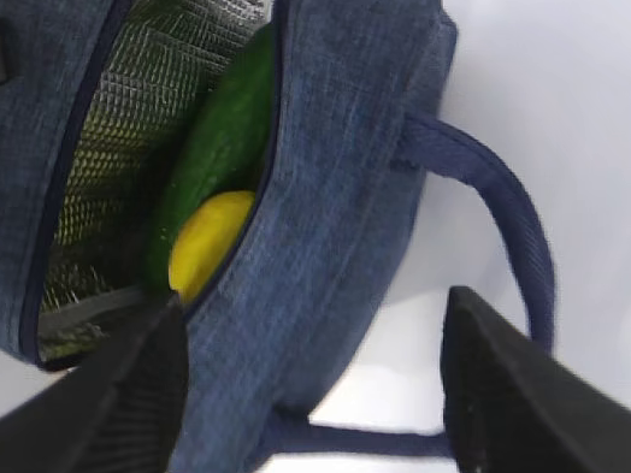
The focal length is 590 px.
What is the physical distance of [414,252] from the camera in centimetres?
36.1

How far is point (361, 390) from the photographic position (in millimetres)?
368

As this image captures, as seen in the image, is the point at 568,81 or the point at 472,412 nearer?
the point at 472,412

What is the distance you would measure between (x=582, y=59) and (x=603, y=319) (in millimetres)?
139

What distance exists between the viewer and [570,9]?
1.075ft

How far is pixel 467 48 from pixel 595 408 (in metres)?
0.32

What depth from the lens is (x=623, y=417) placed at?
7.7 cm

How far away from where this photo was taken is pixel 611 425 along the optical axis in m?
0.07

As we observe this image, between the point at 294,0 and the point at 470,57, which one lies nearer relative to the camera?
the point at 294,0

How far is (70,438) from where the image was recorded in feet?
0.24

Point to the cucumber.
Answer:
(218,136)

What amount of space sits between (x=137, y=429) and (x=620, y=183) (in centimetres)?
27.6

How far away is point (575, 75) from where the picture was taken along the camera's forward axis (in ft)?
1.05

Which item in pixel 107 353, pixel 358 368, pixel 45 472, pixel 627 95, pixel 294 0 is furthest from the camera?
pixel 358 368

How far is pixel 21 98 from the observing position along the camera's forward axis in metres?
0.22

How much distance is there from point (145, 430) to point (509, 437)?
0.06 meters

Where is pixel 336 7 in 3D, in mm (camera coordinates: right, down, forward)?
(8, -82, 208)

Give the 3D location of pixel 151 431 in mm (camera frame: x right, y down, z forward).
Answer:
(-27, 32, 100)
